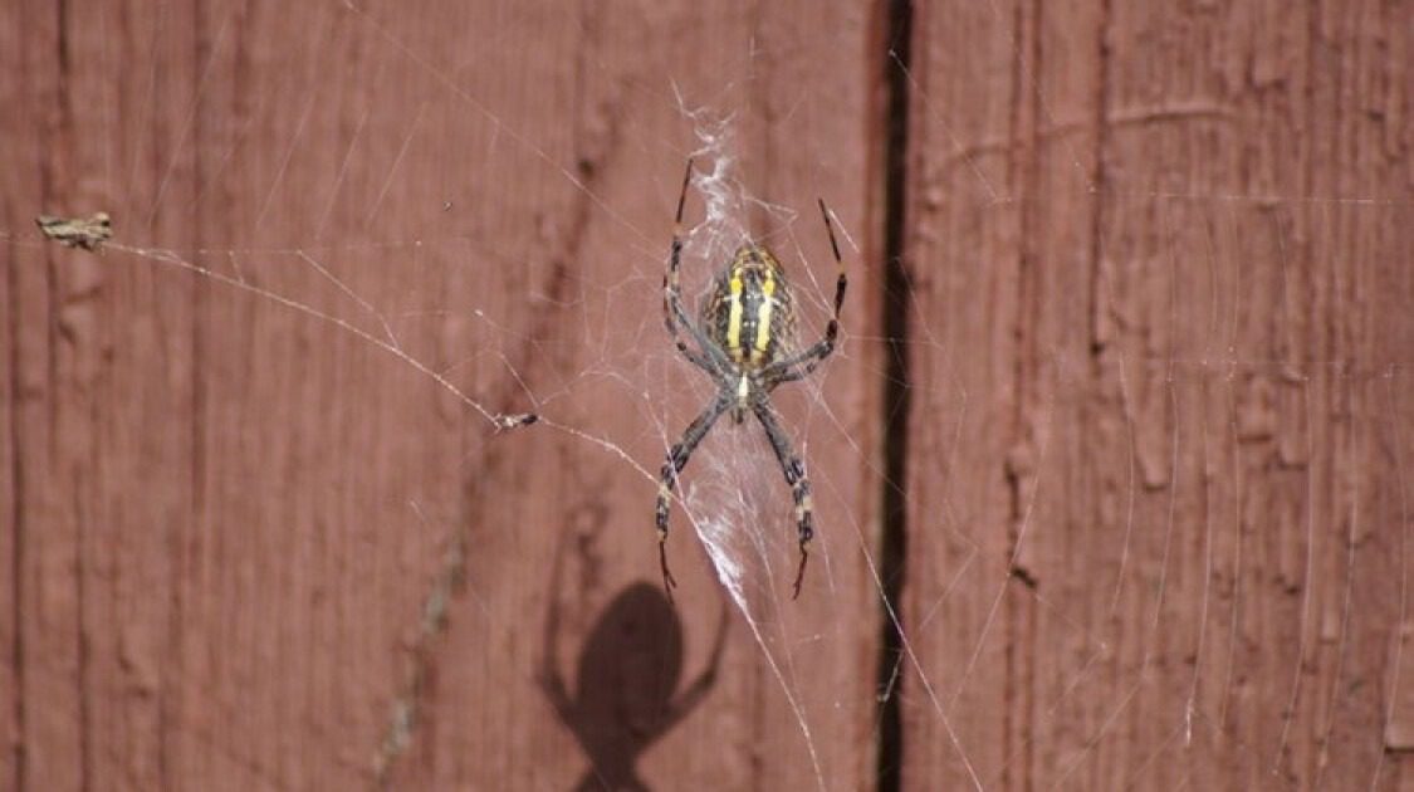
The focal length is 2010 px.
**Question:** Which has the lower depth value, the spider at pixel 743,363 or the point at 341,397?
**Answer:** The point at 341,397

**Question:** what is distance of the point at 214,358 to the camera
Give it in mm. Say it as you would aloud.
**Answer:** One hundred sixty-eight millimetres

**Question:** Find the distance between the point at 284,544 and the camera. Give it in mm. Say it as you would aloud.
**Answer:** One hundred sixty-nine millimetres

**Question:** How far apart are the point at 284,544 and the spider at pixel 743,363 in real space, point to point? Give it in mm. Say it as you would aloud.
**Answer:** Sixty-one millimetres

**Question:** From where this photo was taken, how far away is the point at 213,507? Give it in mm. Say it as you would aloud.
**Answer:** One hundred sixty-eight millimetres

**Question:** How far are the point at 214,358 and the point at 341,397 from each other? Give it in mm. Say it as you would aloud.
**Answer:** Eleven millimetres

